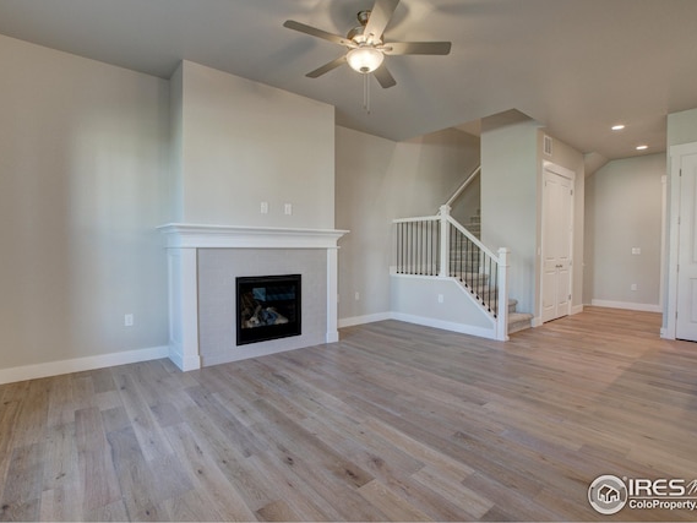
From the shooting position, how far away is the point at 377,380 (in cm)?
310

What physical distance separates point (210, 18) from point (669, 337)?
6.09 m

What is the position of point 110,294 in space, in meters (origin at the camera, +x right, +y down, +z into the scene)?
(-2.28, 0.32, 3.43)

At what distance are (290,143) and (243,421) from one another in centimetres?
290

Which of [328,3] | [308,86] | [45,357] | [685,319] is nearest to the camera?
[328,3]

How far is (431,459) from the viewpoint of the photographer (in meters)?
1.93

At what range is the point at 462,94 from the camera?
3.91 m

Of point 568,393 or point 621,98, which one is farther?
point 621,98

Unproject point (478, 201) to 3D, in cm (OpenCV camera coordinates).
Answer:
(264, -122, 734)

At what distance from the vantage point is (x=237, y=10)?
8.45 feet

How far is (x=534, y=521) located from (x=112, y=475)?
6.50 ft

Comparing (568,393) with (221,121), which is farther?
(221,121)

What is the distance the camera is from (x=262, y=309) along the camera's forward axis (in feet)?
12.9

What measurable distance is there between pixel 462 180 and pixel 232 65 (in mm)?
4904

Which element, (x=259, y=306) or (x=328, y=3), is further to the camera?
(x=259, y=306)

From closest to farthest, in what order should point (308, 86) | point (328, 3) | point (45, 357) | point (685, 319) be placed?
point (328, 3) < point (45, 357) < point (308, 86) < point (685, 319)

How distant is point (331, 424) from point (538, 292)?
4.15m

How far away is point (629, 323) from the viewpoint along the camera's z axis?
5498mm

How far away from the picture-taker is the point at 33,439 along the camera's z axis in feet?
7.00

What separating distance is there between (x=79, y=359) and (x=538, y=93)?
5.32 m

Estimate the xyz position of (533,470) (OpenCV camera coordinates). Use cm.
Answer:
(95, 107, 185)

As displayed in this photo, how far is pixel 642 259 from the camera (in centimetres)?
665

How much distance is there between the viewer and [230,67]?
3.43 m
